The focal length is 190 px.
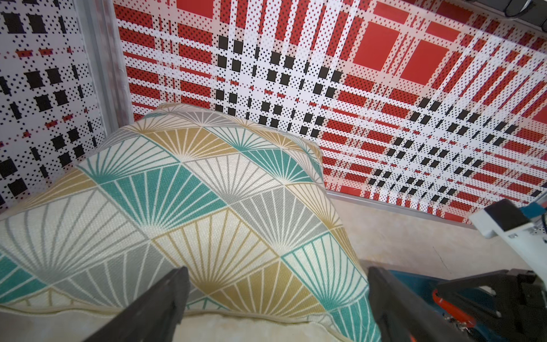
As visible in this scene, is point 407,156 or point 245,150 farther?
point 407,156

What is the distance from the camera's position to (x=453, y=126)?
0.497 meters

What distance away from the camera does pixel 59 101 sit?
332 mm

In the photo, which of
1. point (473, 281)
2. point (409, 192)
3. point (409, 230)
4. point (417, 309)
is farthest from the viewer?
point (409, 192)

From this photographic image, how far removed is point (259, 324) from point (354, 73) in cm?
46.2

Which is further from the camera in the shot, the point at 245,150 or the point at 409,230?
the point at 409,230

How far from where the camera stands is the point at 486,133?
504 millimetres

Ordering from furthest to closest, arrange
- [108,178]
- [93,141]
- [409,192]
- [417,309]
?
1. [409,192]
2. [93,141]
3. [108,178]
4. [417,309]

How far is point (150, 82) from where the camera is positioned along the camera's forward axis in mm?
437

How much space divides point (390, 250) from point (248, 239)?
0.387 m

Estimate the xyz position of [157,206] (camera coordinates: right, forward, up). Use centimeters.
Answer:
(-11.6, 18.7, -3.4)

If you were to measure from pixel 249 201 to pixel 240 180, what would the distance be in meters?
0.028

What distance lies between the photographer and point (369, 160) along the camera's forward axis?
1.840 ft

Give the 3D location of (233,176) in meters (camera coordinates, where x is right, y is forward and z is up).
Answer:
(-0.051, 0.231, -0.009)

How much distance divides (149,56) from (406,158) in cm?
68.9

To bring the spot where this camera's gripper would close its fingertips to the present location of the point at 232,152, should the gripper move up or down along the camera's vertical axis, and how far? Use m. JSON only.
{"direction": "up", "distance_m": 0.071}

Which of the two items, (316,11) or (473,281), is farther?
(316,11)

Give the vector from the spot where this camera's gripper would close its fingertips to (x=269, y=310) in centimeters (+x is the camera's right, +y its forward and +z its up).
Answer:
(-0.8, 10.1, -8.4)

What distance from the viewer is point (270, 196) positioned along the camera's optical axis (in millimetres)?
228

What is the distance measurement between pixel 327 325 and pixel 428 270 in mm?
350

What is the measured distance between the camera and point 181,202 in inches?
7.67

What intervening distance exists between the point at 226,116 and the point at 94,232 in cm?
24.7

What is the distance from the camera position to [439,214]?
2.106ft

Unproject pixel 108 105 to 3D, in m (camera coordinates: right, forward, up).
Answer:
(-0.361, 0.412, 0.127)

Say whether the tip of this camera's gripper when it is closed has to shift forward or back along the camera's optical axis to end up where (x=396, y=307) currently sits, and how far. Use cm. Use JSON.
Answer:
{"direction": "back", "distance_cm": 2.0}

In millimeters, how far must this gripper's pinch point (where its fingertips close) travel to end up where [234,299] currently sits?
122

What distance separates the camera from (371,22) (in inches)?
14.84
